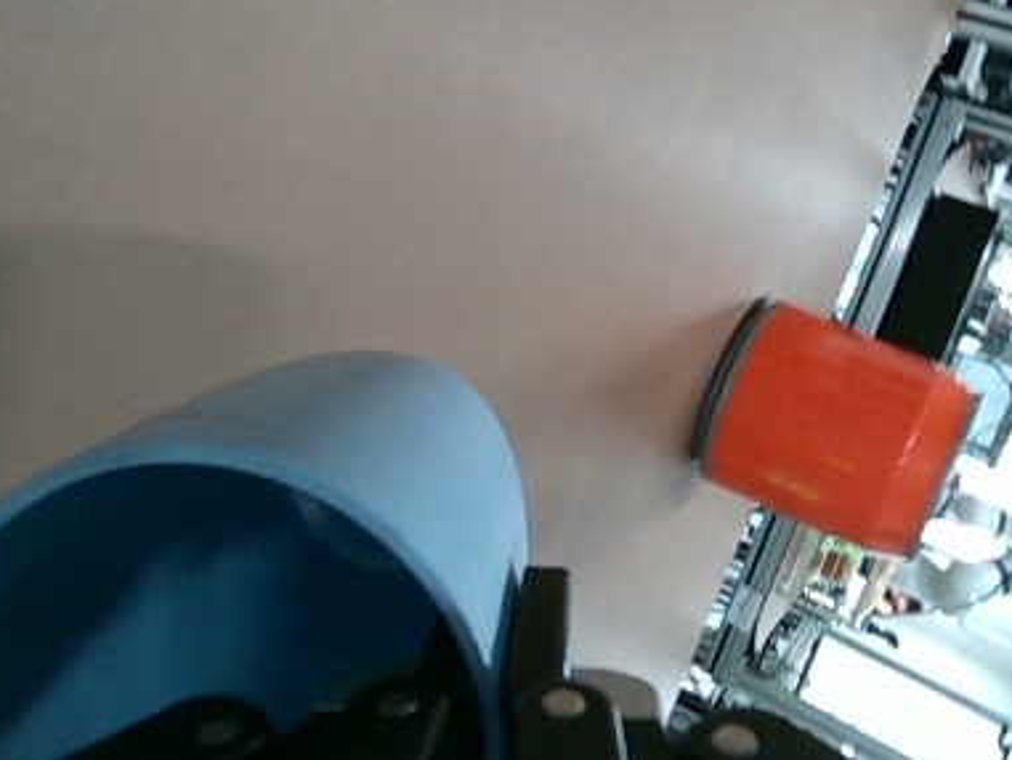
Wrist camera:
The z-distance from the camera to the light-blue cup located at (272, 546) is 8.1 inches.
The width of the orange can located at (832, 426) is 8.1 inches.
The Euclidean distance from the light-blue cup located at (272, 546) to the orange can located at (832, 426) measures 28.4 inches.
